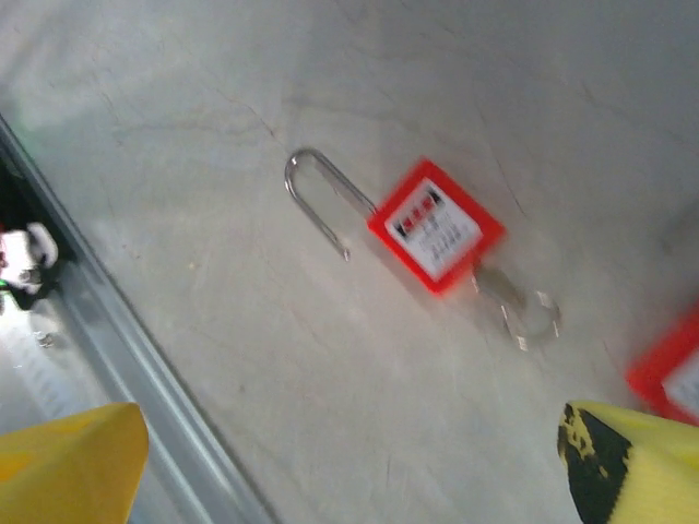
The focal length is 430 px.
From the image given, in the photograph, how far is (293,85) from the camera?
0.221m

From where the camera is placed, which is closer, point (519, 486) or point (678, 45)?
point (678, 45)

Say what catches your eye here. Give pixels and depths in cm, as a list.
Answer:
- key [516, 309]: 18.1 cm
- desk [492, 98]: 18.1 cm
- red padlock [437, 226]: 17.5 cm

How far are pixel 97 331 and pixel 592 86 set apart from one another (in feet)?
1.050

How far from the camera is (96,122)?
28.7 cm

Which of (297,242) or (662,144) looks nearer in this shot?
(662,144)

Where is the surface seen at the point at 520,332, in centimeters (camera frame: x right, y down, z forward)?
(7.4, 2.9, 18.1)

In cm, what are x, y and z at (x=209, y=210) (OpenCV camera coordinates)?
(-7.9, -3.1, 24.9)

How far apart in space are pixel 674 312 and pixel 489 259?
0.069 m

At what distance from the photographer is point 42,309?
322 millimetres

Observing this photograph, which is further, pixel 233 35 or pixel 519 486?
pixel 233 35

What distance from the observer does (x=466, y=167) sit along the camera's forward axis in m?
0.187

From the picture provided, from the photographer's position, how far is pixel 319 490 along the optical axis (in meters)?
0.227

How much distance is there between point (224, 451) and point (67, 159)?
229 millimetres

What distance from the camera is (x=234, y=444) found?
0.250 m

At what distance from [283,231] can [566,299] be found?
138 millimetres

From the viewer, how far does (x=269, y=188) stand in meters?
0.230

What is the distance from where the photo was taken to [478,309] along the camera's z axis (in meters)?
0.188
